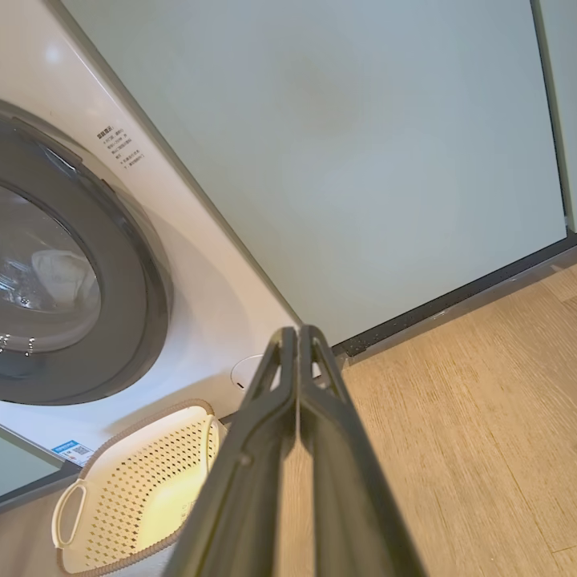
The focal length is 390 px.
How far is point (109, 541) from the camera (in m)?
0.648
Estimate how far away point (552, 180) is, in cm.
52.8
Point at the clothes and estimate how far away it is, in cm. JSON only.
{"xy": [62, 272], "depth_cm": 55.0}
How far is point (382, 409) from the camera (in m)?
0.642
